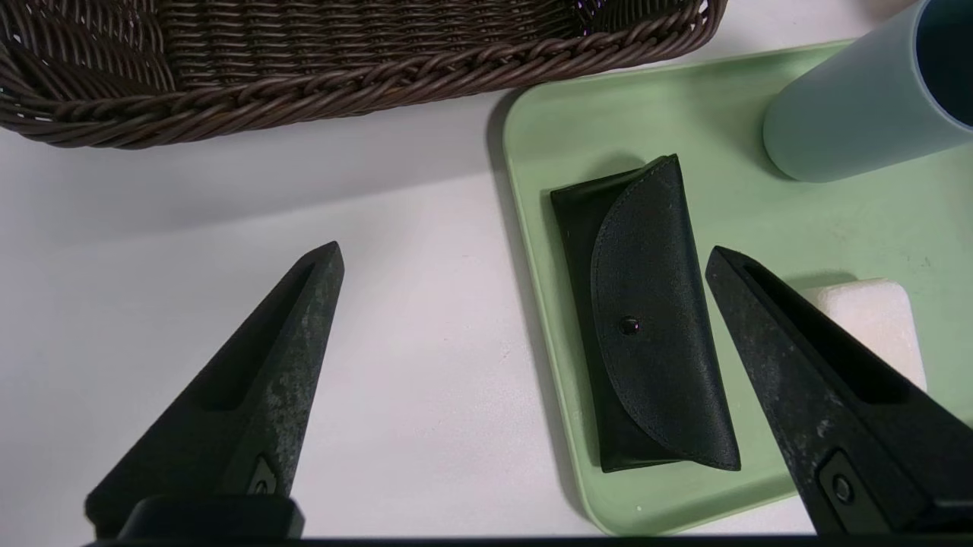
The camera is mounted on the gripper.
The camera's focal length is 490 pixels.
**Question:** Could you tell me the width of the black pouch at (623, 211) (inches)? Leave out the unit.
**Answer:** 2.7

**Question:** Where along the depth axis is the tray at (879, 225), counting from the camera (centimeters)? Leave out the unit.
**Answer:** 32.3

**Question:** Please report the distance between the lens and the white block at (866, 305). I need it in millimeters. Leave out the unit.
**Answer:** 285

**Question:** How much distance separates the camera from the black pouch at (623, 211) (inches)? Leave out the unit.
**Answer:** 10.4

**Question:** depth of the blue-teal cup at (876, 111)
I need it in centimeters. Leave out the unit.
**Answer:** 23.3

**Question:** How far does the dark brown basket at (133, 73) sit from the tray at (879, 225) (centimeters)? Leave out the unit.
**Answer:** 44.5

